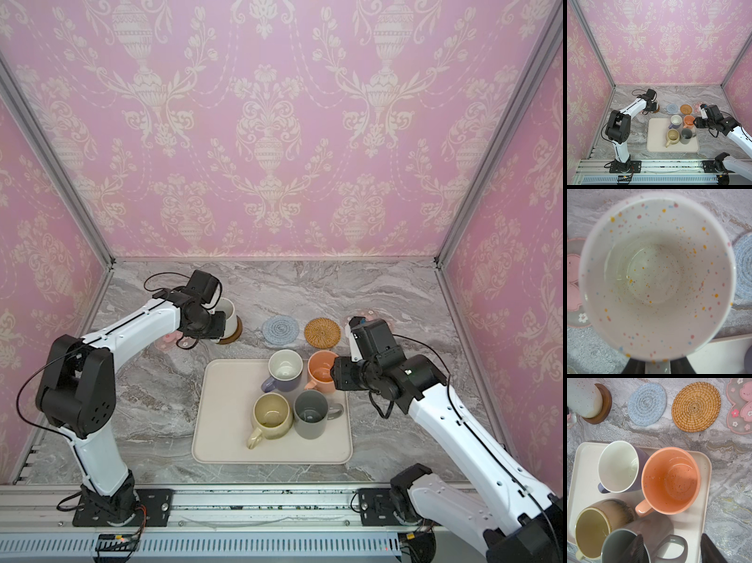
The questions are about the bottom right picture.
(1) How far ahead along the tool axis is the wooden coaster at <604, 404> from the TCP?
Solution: About 31 centimeters, forward only.
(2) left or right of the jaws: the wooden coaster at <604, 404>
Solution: Easy: left.
